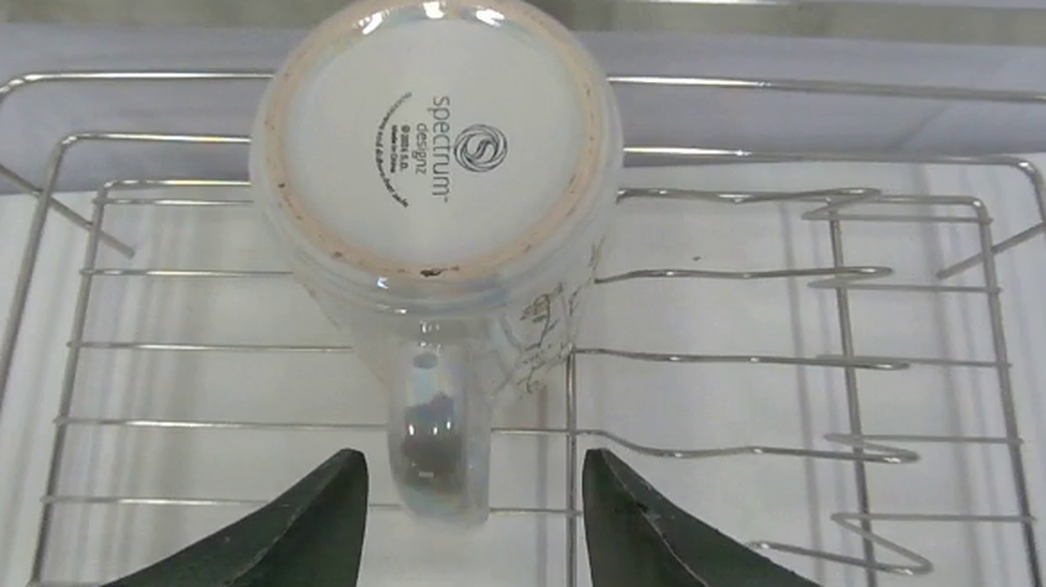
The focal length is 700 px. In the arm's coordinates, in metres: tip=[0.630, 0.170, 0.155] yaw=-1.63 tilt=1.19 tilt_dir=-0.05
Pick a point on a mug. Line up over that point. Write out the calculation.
Mug: pixel (437, 153)
Spot straight below the gripper: (473, 473)
Offset right in the image: about -0.009 m
Offset up in the image: about 0.068 m
Image right, in the arm's axes = (cos(yaw), sin(yaw)) = (cos(-1.63), sin(-1.63)) = (-0.059, -0.998)
Image up, in the arm's axes = (-sin(yaw), cos(yaw)) = (0.998, -0.059)
Move = offset right * image right + offset up * image up = -0.009 * (-0.059, -0.998) + 0.068 * (0.998, -0.059) = (0.068, 0.005) m
Target = tip + move = (0.630, 0.170) + (0.068, 0.005) = (0.698, 0.175) m
Distance to move = sqrt(0.068^2 + 0.005^2) = 0.068 m
Lined up before the move (within 0.02 m)? 0.068 >= 0.02, so no
